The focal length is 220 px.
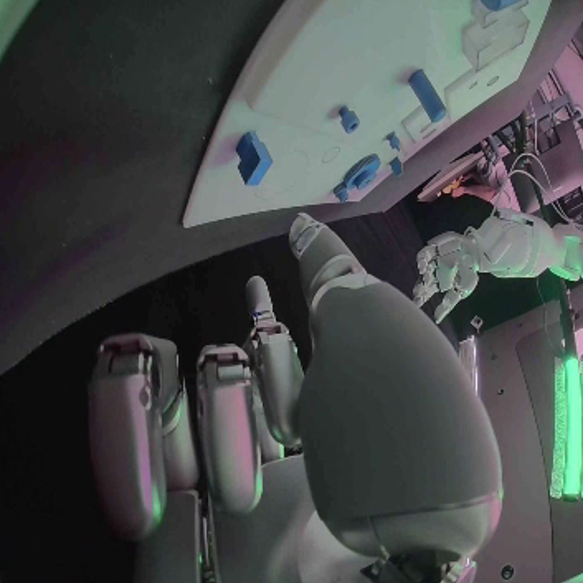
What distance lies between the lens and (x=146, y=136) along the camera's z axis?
10.4 centimetres

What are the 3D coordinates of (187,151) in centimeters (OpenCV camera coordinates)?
(-7.1, -7.6, 13.4)

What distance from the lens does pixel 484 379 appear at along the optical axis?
5.217 feet

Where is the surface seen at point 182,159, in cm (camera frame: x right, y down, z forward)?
(-7.6, -7.3, 13.7)

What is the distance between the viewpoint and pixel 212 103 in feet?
0.375

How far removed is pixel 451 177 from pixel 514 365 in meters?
1.578

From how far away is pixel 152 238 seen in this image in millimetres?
181

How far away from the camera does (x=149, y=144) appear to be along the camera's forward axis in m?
0.109

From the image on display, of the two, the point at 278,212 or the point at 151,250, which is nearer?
the point at 151,250

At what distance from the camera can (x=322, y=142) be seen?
0.203 meters

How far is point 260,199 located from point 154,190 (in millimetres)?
116

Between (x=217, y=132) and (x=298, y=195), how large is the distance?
0.535 ft

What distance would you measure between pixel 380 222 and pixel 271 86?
1.739m

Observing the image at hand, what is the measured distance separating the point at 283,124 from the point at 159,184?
96 mm

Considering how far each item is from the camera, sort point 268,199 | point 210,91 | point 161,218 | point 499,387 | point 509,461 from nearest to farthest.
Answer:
1. point 210,91
2. point 161,218
3. point 268,199
4. point 509,461
5. point 499,387

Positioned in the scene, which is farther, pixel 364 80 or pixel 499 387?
pixel 499 387

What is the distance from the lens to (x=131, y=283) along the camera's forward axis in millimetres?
208

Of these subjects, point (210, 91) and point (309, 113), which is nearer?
point (210, 91)

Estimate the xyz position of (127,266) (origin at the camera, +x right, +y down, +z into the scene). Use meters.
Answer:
(-0.157, -0.023, 0.184)

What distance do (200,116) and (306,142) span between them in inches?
4.05

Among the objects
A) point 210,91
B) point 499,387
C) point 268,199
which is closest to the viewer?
point 210,91

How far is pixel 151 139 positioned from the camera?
10.8 centimetres

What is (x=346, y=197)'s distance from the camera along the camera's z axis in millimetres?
327
